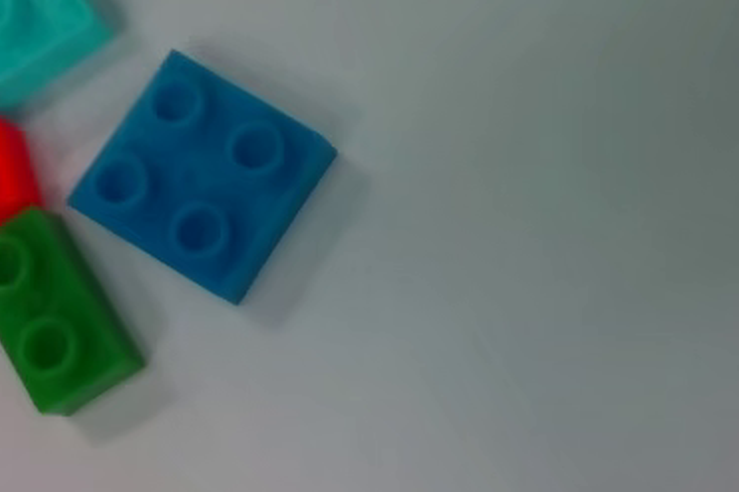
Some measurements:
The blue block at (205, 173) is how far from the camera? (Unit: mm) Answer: 198 mm
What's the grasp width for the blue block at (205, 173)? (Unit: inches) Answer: 1.3 in
